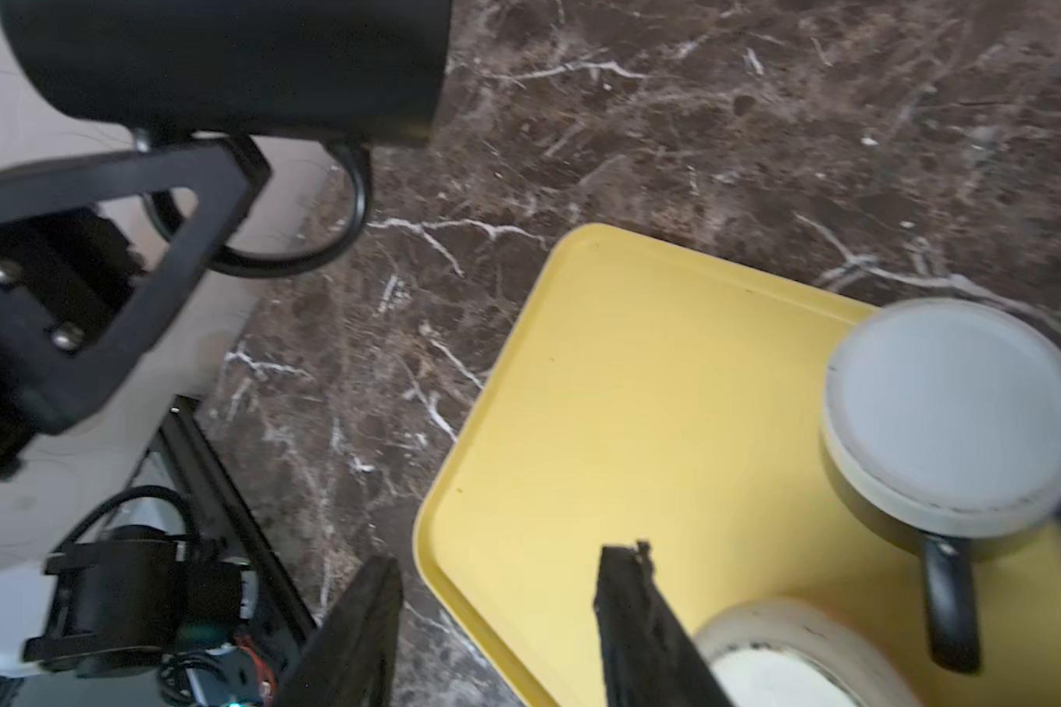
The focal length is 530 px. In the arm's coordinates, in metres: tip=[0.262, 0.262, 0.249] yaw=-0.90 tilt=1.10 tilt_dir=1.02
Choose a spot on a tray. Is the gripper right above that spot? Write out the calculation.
Tray: pixel (642, 428)
Where the gripper would land: (755, 590)
Gap right in the picture ≈ -0.046 m
Gap up in the picture ≈ 0.084 m
Picture right, in the arm's axes = (cos(yaw), sin(yaw)) = (cos(-0.90), sin(-0.90)) = (0.622, -0.783)
Picture up, in the arm's axes = (-sin(yaw), cos(yaw)) = (0.783, 0.622)
Move = gap right × picture right + gap up × picture up = -0.046 × (0.622, -0.783) + 0.084 × (0.783, 0.622) = (0.037, 0.088) m
Target = tip + move = (0.262, 0.262) + (0.037, 0.088) = (0.299, 0.350) m
Length of the move = √(0.037² + 0.088²) = 0.095 m
Lined up (within 0.02 m)? 0.095 ≥ 0.02, so no
